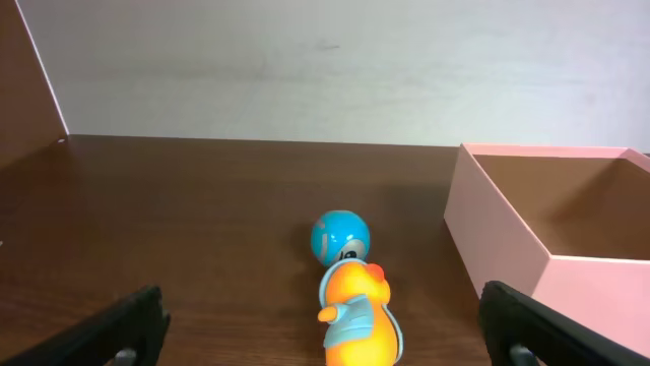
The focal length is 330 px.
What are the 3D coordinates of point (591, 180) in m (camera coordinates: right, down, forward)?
(0.312, -0.004, 0.383)

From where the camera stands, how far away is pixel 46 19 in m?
0.565

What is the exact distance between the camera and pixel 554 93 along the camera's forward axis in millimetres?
563

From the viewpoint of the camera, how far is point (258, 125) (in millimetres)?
631

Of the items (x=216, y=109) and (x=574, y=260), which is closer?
(x=574, y=260)

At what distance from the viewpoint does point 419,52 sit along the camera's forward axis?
54.7cm

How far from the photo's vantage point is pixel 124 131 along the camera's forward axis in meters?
0.657

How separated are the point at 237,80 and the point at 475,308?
20.16 inches

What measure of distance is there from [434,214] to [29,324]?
43.4 centimetres

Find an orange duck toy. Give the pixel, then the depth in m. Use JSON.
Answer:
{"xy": [358, 315], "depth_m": 0.234}

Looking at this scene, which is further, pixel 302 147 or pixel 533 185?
pixel 302 147

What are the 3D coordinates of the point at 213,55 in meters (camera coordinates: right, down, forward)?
(-0.195, -0.224, 0.572)

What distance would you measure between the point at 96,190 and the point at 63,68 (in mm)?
297

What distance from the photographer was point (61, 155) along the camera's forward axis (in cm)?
58.0

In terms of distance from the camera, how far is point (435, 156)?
1.920ft

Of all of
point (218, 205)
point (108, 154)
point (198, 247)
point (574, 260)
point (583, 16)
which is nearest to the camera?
point (574, 260)

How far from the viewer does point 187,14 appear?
54.4 cm

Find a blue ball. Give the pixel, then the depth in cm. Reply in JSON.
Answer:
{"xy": [340, 236], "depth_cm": 31.3}

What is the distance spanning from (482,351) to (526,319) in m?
0.234
